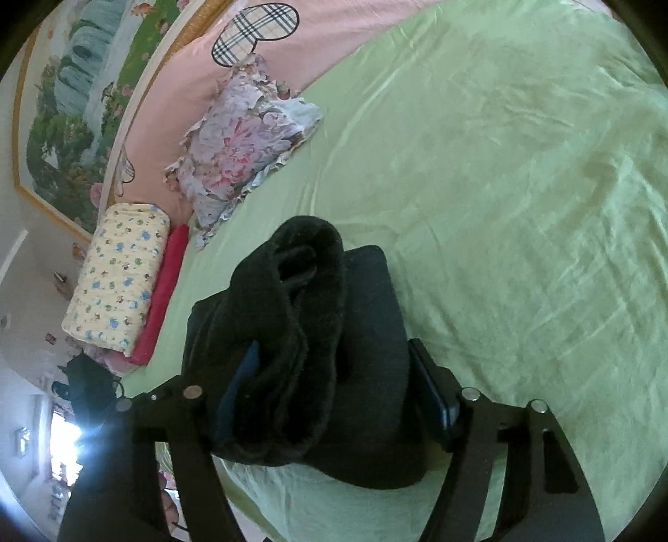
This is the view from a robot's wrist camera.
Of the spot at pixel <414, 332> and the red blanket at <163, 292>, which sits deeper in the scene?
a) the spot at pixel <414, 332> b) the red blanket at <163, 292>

b

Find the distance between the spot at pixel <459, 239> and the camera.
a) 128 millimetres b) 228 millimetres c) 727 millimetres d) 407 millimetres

a

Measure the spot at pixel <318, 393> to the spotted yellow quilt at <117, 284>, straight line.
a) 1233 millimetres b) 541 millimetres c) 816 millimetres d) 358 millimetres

c

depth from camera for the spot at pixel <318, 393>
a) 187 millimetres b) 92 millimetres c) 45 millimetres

b

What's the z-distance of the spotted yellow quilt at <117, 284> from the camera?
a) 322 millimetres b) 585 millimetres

b

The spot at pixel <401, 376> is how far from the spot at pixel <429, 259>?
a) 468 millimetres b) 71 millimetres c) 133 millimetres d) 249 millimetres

b

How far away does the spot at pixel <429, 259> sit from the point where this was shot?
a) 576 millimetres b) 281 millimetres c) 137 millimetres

c

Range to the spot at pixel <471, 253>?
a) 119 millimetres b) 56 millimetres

a

